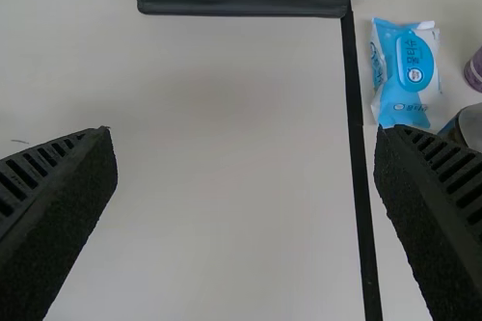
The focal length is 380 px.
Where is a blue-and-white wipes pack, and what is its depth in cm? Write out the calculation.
Location: (403, 49)
Edges: (373, 75), (437, 73)
Size in the image = sqrt((437 - 373)**2 + (75 - 73)**2) = 64 px
Real size ~ 7.8 cm
Distance = focal length * real size / size in the image = 380 * 7.8 / 64 = 46.3 cm
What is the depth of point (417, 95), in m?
0.434
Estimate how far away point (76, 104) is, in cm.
48.1
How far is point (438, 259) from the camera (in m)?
0.074
